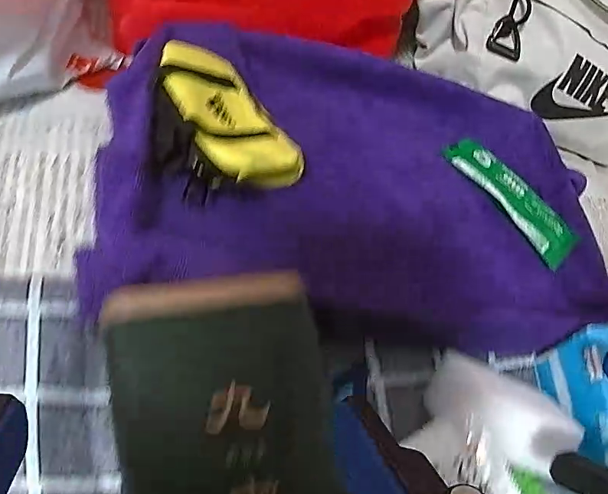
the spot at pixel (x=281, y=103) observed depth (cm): 32.3
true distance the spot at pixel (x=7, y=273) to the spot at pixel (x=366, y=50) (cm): 30.8
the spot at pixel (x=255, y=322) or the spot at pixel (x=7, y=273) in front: spot at pixel (x=255, y=322)
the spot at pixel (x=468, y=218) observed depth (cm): 31.9
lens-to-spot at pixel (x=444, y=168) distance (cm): 34.3
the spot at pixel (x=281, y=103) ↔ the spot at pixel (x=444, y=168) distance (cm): 13.0
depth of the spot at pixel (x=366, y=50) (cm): 35.8
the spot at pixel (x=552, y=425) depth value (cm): 19.9
